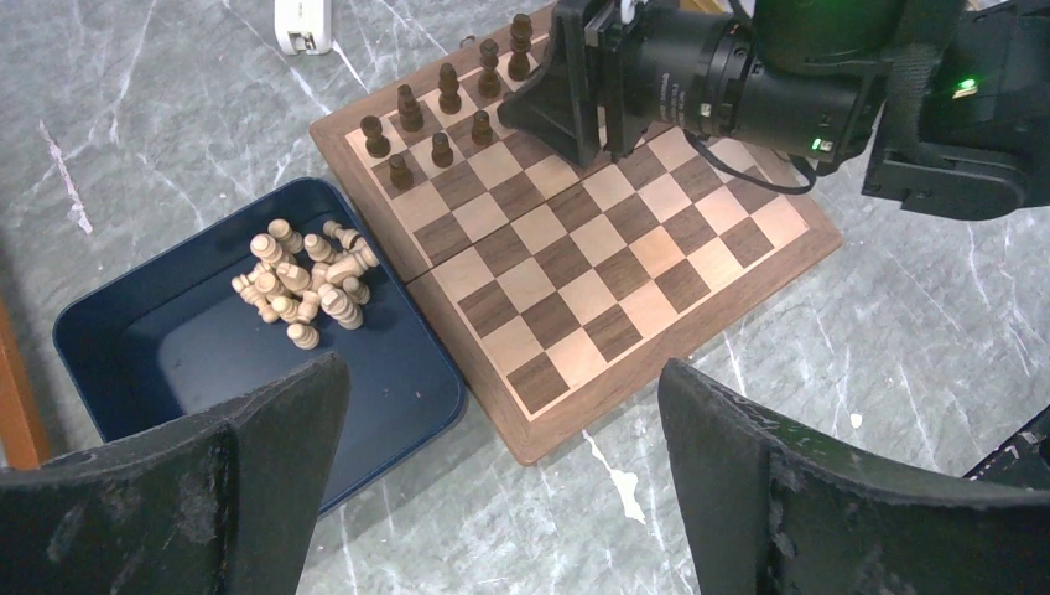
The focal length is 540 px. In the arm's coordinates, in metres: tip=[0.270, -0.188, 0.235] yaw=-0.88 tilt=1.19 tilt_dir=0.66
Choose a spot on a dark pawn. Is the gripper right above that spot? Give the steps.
Dark pawn: at (450, 102)
Where the gripper would land: (491, 421)
Error right in the image ≈ -0.036 m
Error up in the image ≈ 0.226 m
Image right, in the arm's axes = (cos(yaw), sin(yaw)) = (cos(-0.88), sin(-0.88)) = (0.637, -0.771)
Image up, in the arm's axes = (-sin(yaw), cos(yaw)) = (0.771, 0.637)
Move = error right * image right + error up * image up = -0.036 * (0.637, -0.771) + 0.226 * (0.771, 0.637) = (0.151, 0.172) m
Target = tip + move = (0.270, -0.188) + (0.151, 0.172) = (0.421, -0.016) m
Length of the move = sqrt(0.151^2 + 0.172^2) = 0.229 m
Lined up (within 0.02 m)? 0.229 >= 0.02, so no
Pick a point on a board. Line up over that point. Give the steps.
Board: at (577, 272)
Where the gripper would land: (491, 421)
Error right in the image ≈ 0.058 m
Error up in the image ≈ 0.101 m
Image right, in the arm's axes = (cos(yaw), sin(yaw)) = (cos(-0.88), sin(-0.88)) = (0.637, -0.771)
Image up, in the arm's axes = (-sin(yaw), cos(yaw)) = (0.771, 0.637)
Move = error right * image right + error up * image up = 0.058 * (0.637, -0.771) + 0.101 * (0.771, 0.637) = (0.115, 0.020) m
Target = tip + move = (0.270, -0.188) + (0.115, 0.020) = (0.385, -0.168) m
Length of the move = sqrt(0.115^2 + 0.020^2) = 0.117 m
Lined up already (within 0.02 m)? 0.117 >= 0.02, so no
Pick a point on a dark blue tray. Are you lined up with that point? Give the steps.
Dark blue tray: at (169, 347)
Where the gripper would land: (491, 421)
Error right in the image ≈ -0.222 m
Error up in the image ≈ 0.047 m
Image right, in the arm's axes = (cos(yaw), sin(yaw)) = (cos(-0.88), sin(-0.88)) = (0.637, -0.771)
Image up, in the arm's axes = (-sin(yaw), cos(yaw)) = (0.771, 0.637)
Move = error right * image right + error up * image up = -0.222 * (0.637, -0.771) + 0.047 * (0.771, 0.637) = (-0.105, 0.201) m
Target = tip + move = (0.270, -0.188) + (-0.105, 0.201) = (0.165, 0.013) m
Length of the move = sqrt((-0.105)^2 + 0.201^2) = 0.227 m
Lined up (within 0.02 m)? 0.227 >= 0.02, so no
